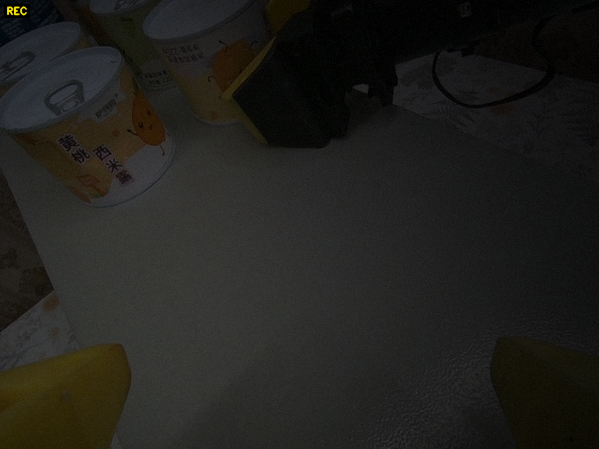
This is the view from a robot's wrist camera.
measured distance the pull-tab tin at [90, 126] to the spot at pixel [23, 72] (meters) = 0.08
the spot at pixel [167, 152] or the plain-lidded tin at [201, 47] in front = plain-lidded tin at [201, 47]
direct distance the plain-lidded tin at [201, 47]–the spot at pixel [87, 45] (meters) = 0.10
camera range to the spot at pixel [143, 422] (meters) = 0.14
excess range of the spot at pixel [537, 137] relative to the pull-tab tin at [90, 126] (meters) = 0.43
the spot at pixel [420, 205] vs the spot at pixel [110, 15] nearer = spot at pixel [420, 205]
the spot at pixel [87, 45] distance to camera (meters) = 0.25
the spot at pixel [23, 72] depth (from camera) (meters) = 0.22
